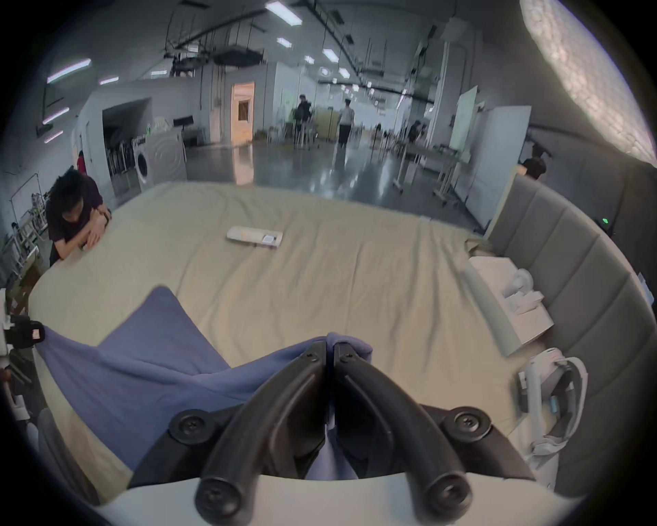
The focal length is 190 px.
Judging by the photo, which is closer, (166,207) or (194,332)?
(194,332)

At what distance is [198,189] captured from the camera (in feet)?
2.60

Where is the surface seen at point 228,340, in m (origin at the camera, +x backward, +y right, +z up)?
(-0.287, -0.170, -0.132)

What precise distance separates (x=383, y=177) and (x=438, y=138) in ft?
9.22

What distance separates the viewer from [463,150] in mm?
2447

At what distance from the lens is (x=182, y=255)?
425mm

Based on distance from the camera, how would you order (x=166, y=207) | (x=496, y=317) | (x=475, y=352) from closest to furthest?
(x=475, y=352) → (x=496, y=317) → (x=166, y=207)

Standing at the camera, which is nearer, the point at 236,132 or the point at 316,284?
the point at 316,284

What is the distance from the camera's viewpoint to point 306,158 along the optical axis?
12.492 ft

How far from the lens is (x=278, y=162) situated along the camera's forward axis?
3.45m

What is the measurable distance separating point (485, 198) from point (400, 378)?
117.20 inches

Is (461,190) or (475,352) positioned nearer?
(475,352)

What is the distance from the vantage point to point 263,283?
15.56 inches

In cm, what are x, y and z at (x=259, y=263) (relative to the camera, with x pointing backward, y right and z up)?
(-43.9, -16.2, -0.1)

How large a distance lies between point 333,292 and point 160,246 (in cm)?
52.6

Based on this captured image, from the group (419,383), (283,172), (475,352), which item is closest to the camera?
(419,383)

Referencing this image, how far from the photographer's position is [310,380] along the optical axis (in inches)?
2.86

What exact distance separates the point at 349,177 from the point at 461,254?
2.69 m

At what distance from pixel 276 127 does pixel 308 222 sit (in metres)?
6.62

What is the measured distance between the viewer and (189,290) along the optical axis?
34.8 cm

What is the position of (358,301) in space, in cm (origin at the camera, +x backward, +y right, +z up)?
(-39.0, 6.1, -7.8)

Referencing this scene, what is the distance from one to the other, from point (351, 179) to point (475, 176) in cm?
212.1

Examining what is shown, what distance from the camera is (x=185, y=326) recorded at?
0.28 m
